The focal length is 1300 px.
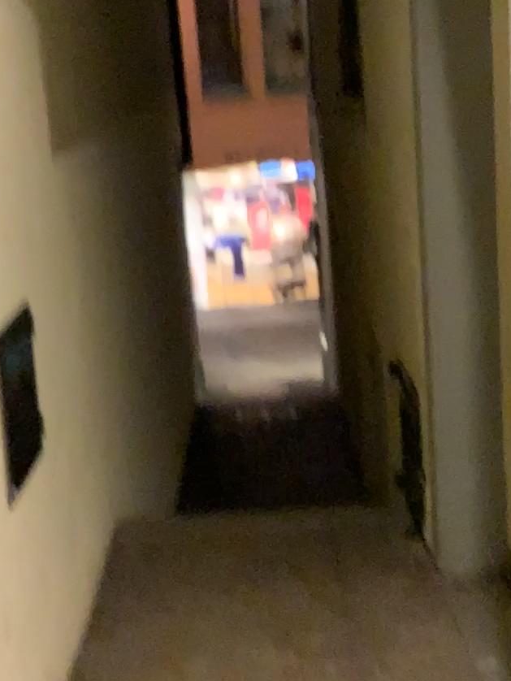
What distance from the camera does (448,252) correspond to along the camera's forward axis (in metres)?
4.57

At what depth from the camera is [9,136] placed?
13.4 ft

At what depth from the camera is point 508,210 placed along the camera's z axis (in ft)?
12.0

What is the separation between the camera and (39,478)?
14.1ft

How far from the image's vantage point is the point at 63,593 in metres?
4.50

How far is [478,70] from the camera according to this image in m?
4.47

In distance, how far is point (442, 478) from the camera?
15.4 feet
